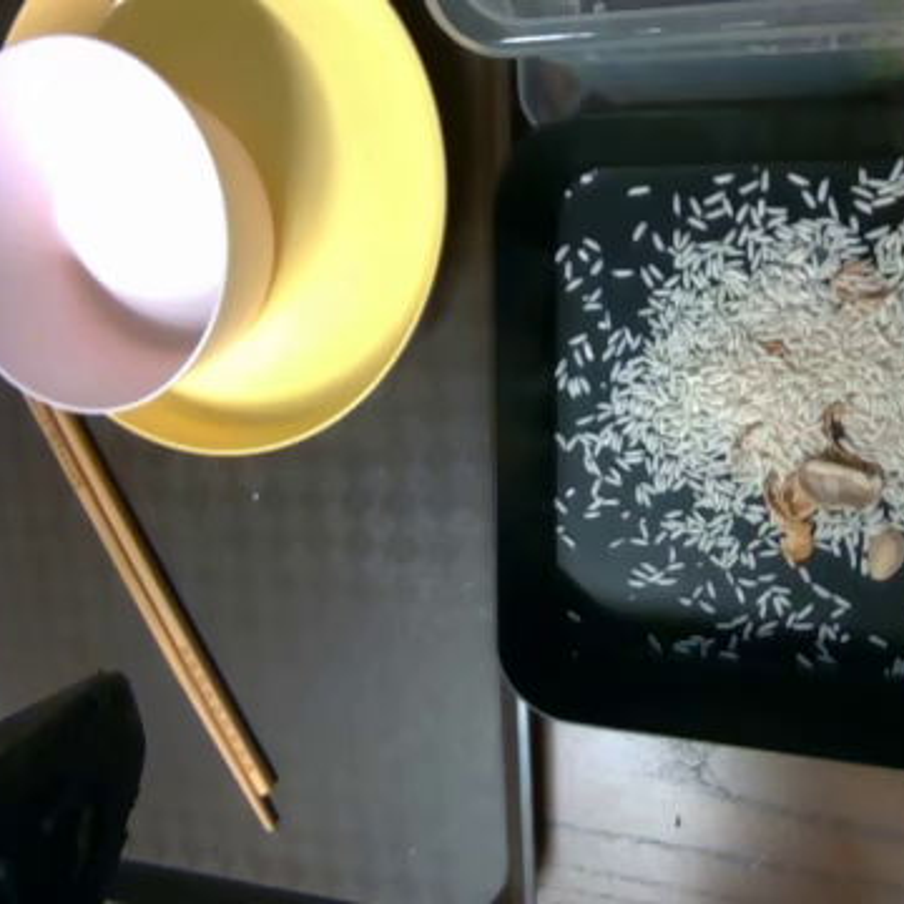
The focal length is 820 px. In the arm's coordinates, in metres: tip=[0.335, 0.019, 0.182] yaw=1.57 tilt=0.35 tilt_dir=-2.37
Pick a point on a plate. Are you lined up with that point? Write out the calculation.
Plate: at (302, 71)
Spot straight below the gripper: (674, 454)
Offset right in the image ~ -0.132 m
Offset up in the image ~ 0.129 m
Image right, in the arm's axes = (cos(yaw), sin(yaw)) = (cos(1.57), sin(1.57)) = (0.001, 1.000)
Image up, in the arm's axes = (-sin(yaw), cos(yaw)) = (-1.000, 0.001)
Move = offset right * image right + offset up * image up = -0.132 * (0.001, 1.000) + 0.129 * (-1.000, 0.001) = (-0.129, -0.132) m
New position = tip + move = (0.335, 0.019) + (-0.129, -0.132) = (0.206, -0.113) m
Distance to move = sqrt((-0.129)**2 + (-0.132)**2) = 0.185 m
Lined up (within 0.02 m)? 0.185 >= 0.02, so no
